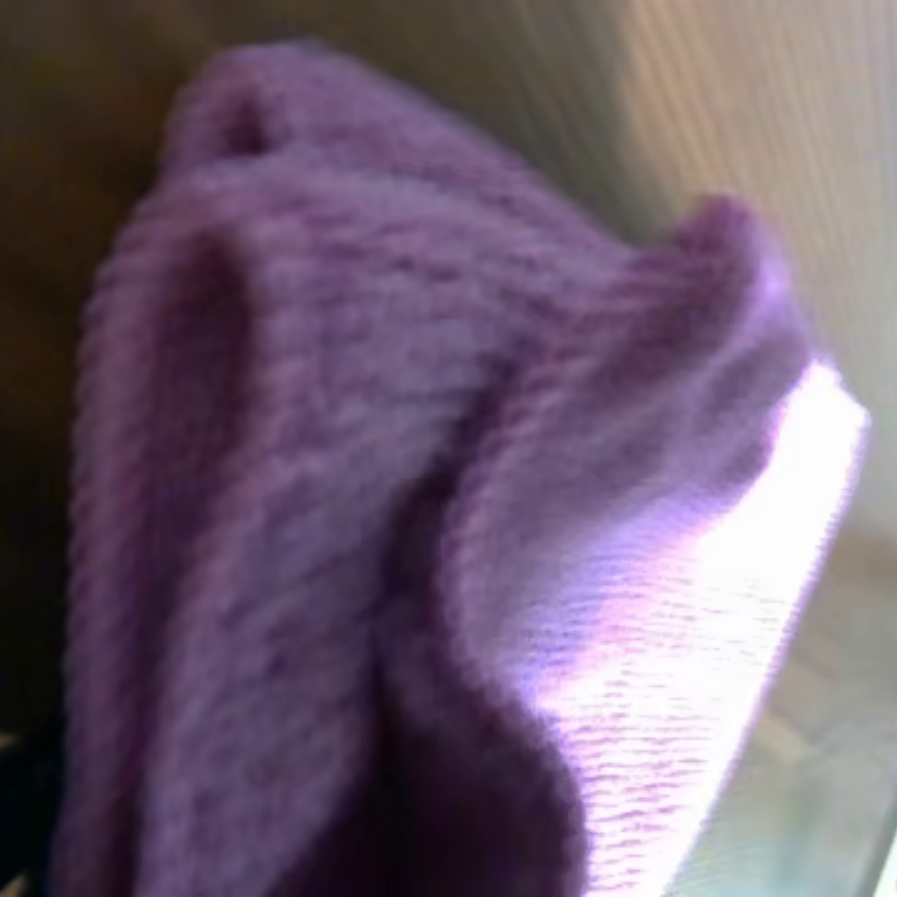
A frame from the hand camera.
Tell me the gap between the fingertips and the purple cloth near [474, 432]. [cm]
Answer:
3.7
